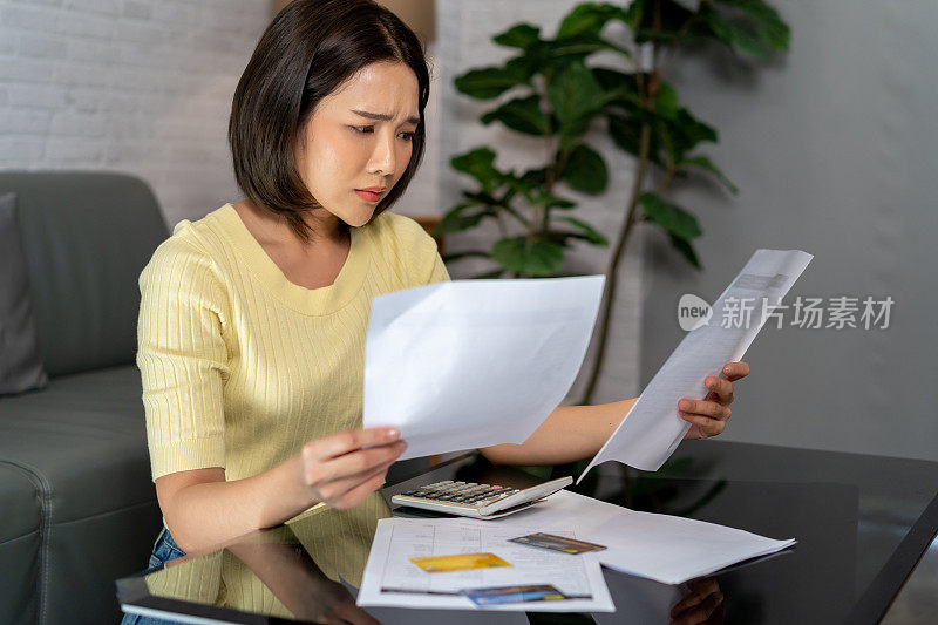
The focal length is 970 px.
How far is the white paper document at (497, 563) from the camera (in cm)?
83.9
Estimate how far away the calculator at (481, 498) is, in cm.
107.1
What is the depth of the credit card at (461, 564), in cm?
85.6
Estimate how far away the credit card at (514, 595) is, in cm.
78.3
